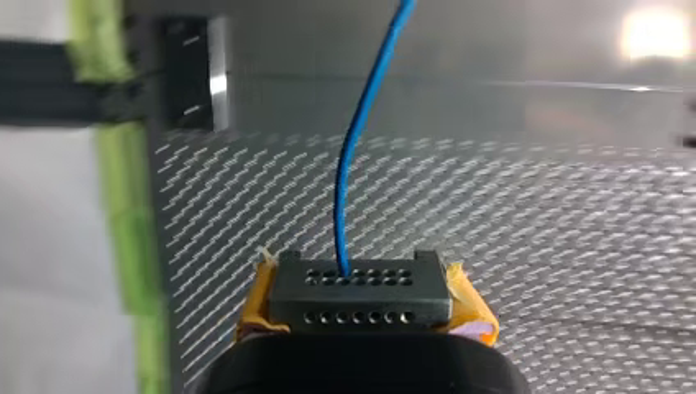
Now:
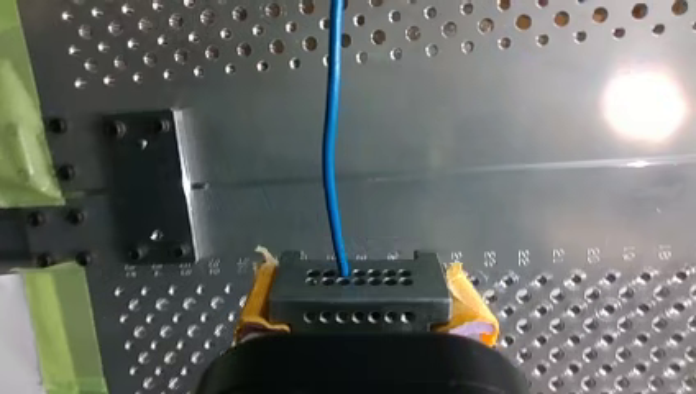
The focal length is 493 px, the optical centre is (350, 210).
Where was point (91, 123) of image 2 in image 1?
[151, 23]
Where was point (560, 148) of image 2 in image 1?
[476, 71]
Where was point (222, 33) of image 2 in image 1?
out of view
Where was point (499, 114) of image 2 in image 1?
[438, 42]
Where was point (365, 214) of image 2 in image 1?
[341, 106]
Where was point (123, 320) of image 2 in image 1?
[169, 168]
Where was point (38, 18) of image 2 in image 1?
out of view
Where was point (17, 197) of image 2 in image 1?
[95, 72]
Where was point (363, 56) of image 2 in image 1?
out of view
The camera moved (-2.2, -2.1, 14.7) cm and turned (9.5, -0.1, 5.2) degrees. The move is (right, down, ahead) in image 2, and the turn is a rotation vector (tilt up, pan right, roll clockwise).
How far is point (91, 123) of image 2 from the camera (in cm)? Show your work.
In image 1: (151, 23)
Lens distortion: small
Corrected for the turn = (151, 23) rotated by (-9.5, 0.1, -5.2) degrees = (149, 129)
Disparity in x = 149 - 91 = 58 px
Pixels from centre = 149 - 350 = -201 px
Depth = (focal length · move right - pixels from centre · move ahead) / disparity = (493 · (-2.2) - (-201) · 14.7) / 58 = (-1084.6 - (-2954.7)) / 58 = 1870.1 / 58 = 32.2 cm
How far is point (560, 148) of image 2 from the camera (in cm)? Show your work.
In image 1: (476, 71)
Lens distortion: small
Corrected for the turn = (476, 71) rotated by (-9.5, 0.1, -5.2) degrees = (464, 146)
Disparity in x = 464 - 560 = -96 px
Pixels from centre = 464 - 350 = 114 px
Depth = (focal length · move right - pixels from centre · move ahead) / disparity = (493 · (-2.2) - 114 · 14.7) / (-96) = (-1084.6 - 1675.8) / (-96) = -2760.4 / (-96) = 28.8 cm
